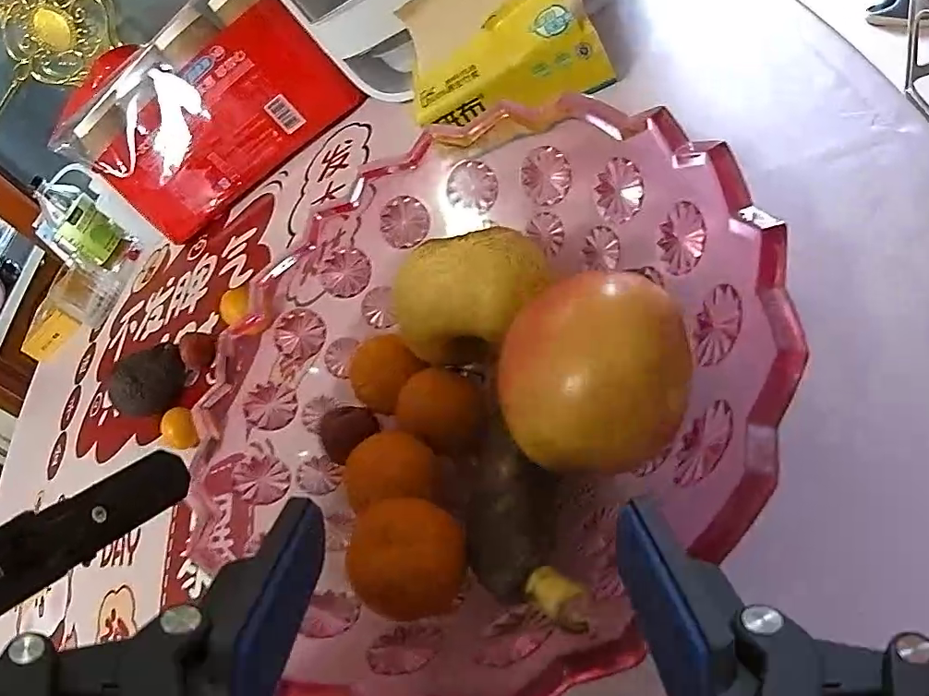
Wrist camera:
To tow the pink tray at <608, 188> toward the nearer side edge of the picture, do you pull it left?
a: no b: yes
a: no
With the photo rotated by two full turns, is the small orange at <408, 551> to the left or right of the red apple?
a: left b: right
a: left
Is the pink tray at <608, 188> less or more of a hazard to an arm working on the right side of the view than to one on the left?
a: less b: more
b: more
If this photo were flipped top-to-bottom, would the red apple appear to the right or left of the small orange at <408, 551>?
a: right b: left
a: right
